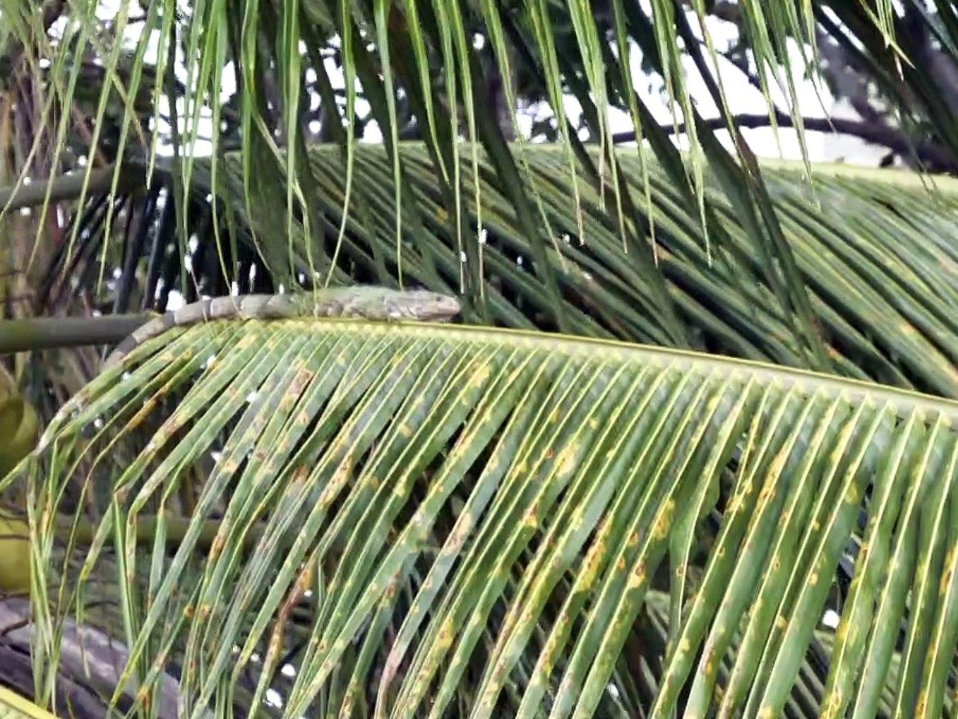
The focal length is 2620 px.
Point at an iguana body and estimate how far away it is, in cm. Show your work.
Pixel: (298, 308)
Endpoints: (111, 352), (456, 300)
Size in pixels = sqrt((456 - 111)**2 + (352 - 300)**2) = 349 px
Real size ~ 53.4 cm
Depth = focal length * real size / size in pixels = 2620 * 53.4 / 349 = 400.9 cm
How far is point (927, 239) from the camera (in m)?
4.585
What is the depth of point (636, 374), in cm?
357.4
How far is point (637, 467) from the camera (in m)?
3.388
